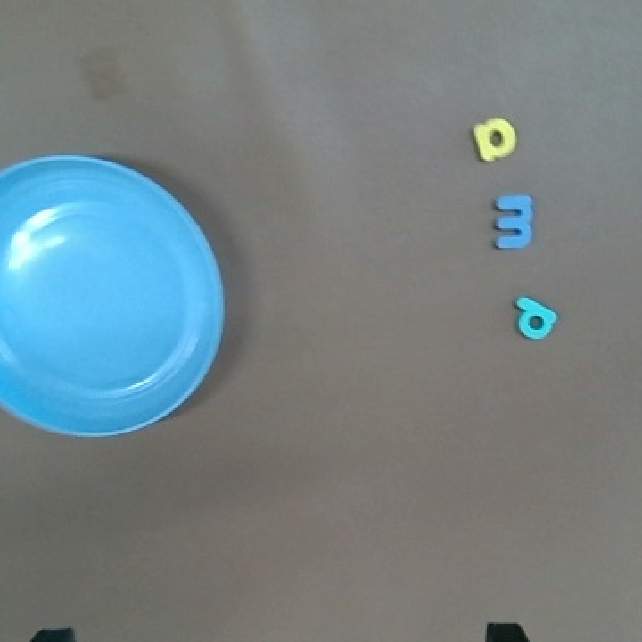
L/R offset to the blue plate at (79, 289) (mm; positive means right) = -170
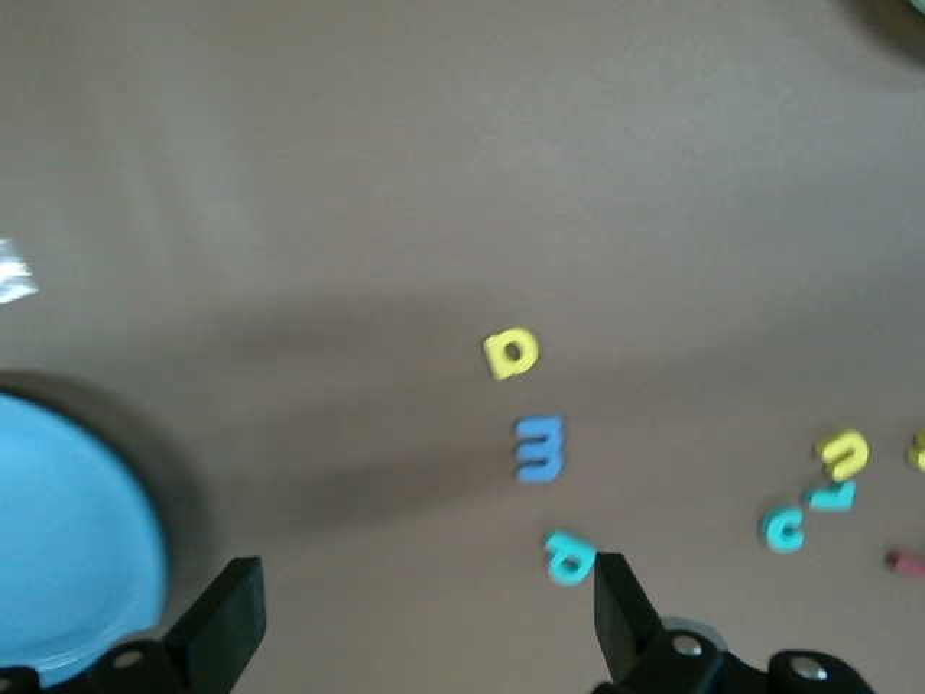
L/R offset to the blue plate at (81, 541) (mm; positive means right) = -208
